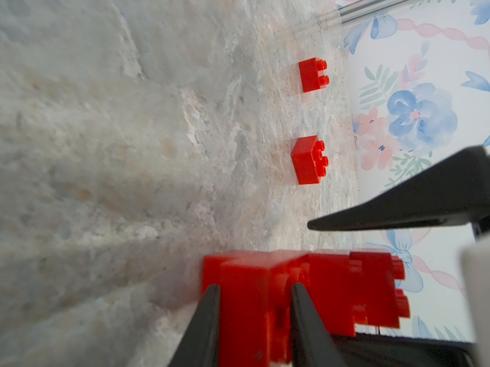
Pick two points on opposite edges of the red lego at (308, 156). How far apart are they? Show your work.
True size ≈ 4.2 cm
Edges: (304, 137), (316, 183)
Size in pixels = √((316 - 304)² + (183 - 137)²) = 48 px
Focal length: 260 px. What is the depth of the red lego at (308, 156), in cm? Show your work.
Distance from the camera = focal length × true size / size in pixels = 260 × 4.2 / 48 = 22.8 cm
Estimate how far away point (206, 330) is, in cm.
7.0
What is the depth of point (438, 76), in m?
0.600
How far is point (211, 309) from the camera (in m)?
0.079
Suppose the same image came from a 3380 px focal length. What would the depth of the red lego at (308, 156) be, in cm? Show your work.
Distance from the camera = focal length × true size / size in pixels = 3380 × 4.2 / 48 = 295.8 cm
